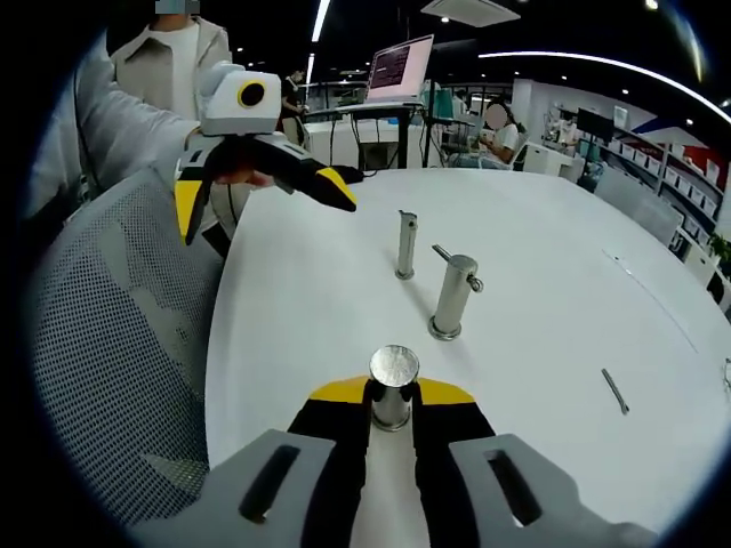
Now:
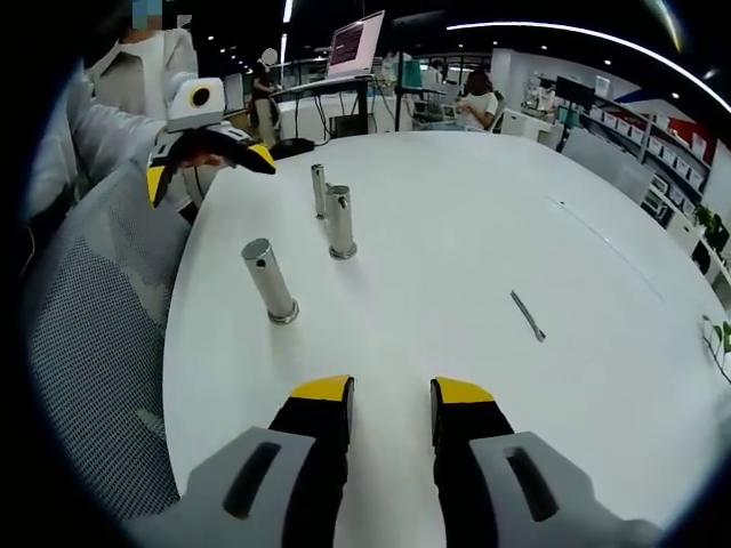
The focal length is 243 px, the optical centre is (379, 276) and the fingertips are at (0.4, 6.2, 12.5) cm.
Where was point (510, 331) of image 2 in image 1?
[597, 407]
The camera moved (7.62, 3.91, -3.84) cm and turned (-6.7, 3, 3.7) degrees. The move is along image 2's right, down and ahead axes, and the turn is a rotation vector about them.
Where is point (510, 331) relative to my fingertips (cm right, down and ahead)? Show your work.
In image 1: (597, 407)
Lens distortion: too large to triangulate
Estimated depth ≈ 16.4 cm
Right of the camera ≈ 10.0 cm
Down from the camera ≈ 4.3 cm
From the fingertips = (right, down, depth) − fingertips = (10.0, 4.3, 16.4) − (0.4, 6.2, 12.5) = (9.6, -1.9, 3.9) cm
Between the fingers? no
